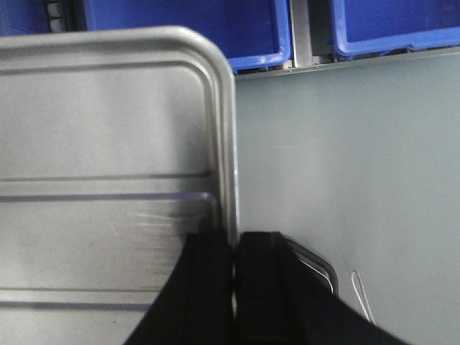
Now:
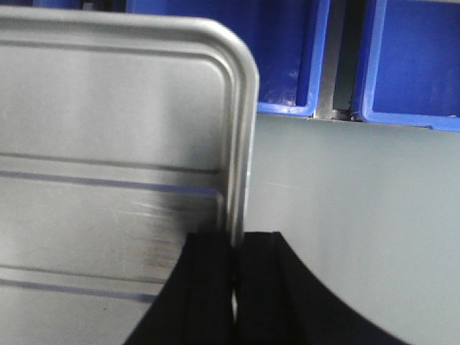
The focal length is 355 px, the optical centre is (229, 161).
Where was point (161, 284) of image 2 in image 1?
hidden
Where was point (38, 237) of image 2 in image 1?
[35, 257]
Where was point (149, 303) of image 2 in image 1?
hidden
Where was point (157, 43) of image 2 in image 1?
[121, 32]
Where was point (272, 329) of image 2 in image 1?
on the gripper
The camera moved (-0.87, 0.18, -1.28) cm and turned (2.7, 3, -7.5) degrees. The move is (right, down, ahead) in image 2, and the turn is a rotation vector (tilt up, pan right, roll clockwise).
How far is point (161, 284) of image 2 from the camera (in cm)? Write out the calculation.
Match in image 1: hidden, so can't triangulate
Estimated depth ≈ 14.0 cm
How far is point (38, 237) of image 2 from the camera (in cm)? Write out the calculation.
Match in image 1: (35, 257)
Lens distortion: small
Without the rotation = (35, 257) rotated by (-2.7, -3, 7.5) degrees = (-5, 250)
Disparity in x = -5 - 38 = -43 px
Pixels from centre = -5 - 229 = -234 px
Depth = (focal length · move right - pixels from centre · move ahead) / disparity = (355 · (-0.87) - (-234) · (-1.28)) / (-43) = (-308.85 - 299.52) / (-43) = -608.37 / (-43) = 14.1 cm
